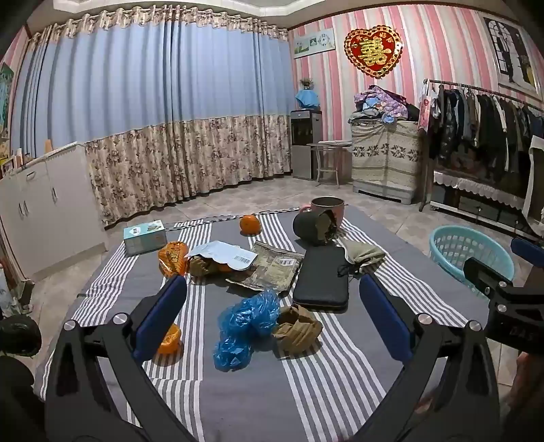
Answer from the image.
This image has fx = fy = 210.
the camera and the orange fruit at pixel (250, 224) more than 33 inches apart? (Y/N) N
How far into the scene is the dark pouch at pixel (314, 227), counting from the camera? That's 0.392 meters.
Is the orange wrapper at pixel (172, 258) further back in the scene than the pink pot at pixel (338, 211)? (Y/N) N
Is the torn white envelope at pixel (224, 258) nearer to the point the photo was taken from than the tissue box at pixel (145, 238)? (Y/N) Y
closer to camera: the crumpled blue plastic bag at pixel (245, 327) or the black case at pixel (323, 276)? Should be the crumpled blue plastic bag.
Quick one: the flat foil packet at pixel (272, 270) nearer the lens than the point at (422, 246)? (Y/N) Y
